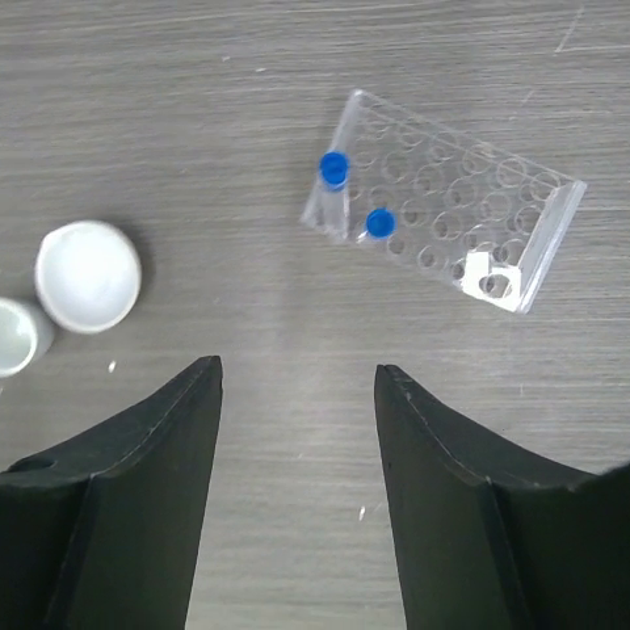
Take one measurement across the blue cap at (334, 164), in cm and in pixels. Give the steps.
Actual size ≈ 1.7 cm
Edge pixels: (334, 151), (334, 189)
Apparent size = 189 - 151 = 38 px
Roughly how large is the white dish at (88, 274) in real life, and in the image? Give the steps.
Actual size ≈ 6.6 cm
Edge pixels: (88, 221), (88, 334)
Apparent size = 334 - 221 = 113 px
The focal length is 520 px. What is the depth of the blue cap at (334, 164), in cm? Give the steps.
Depth = focal length × actual size / apparent size = 520 × 1.7 / 38 = 23.3 cm
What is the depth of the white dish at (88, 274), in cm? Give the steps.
Depth = focal length × actual size / apparent size = 520 × 6.6 / 113 = 30.4 cm
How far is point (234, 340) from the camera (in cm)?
32.2
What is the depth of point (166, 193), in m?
0.316
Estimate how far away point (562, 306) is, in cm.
30.4
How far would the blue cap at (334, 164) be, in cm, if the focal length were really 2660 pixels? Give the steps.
Depth = focal length × actual size / apparent size = 2660 × 1.7 / 38 = 119.0 cm
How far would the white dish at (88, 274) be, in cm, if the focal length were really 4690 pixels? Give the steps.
Depth = focal length × actual size / apparent size = 4690 × 6.6 / 113 = 273.9 cm
